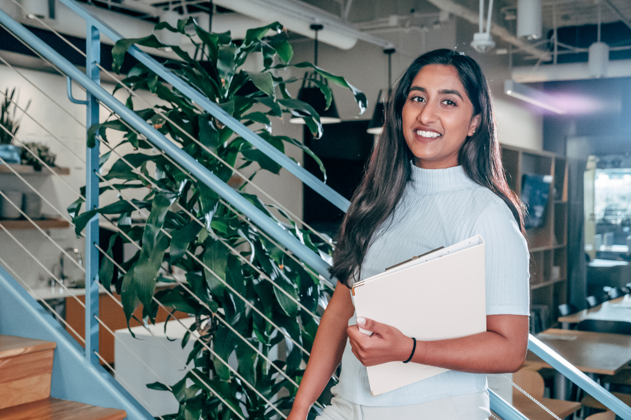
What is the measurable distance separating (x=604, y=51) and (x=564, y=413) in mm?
3059

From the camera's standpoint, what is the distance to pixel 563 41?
6191 millimetres

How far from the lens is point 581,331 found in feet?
16.4

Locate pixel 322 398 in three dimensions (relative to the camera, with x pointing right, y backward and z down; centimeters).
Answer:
(2, -187, 60)

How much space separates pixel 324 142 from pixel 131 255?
215 centimetres

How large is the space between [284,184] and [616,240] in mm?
3449

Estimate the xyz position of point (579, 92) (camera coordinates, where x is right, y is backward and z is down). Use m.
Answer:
(2.88, -6.41, -1.29)

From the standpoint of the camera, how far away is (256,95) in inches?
72.7

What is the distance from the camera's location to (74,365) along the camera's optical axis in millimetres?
1621

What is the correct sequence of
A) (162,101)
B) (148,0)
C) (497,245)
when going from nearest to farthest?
(497,245), (148,0), (162,101)

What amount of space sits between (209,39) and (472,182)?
3.30 ft

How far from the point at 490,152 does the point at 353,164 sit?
473cm

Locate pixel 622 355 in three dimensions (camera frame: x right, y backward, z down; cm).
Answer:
(205, -392, 97)

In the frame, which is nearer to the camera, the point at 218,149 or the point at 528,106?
the point at 218,149

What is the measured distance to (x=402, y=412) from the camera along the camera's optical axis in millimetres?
1019

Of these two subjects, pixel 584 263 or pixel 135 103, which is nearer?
pixel 135 103

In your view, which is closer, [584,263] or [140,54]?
[140,54]

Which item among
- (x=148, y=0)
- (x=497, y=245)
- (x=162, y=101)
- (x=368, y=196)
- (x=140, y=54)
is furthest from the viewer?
(x=162, y=101)

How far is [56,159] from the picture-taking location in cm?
502

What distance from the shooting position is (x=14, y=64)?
4727 millimetres

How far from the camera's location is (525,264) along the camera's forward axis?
3.11ft

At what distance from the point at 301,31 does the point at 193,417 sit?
3427 mm

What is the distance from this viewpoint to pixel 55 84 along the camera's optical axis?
5039 mm
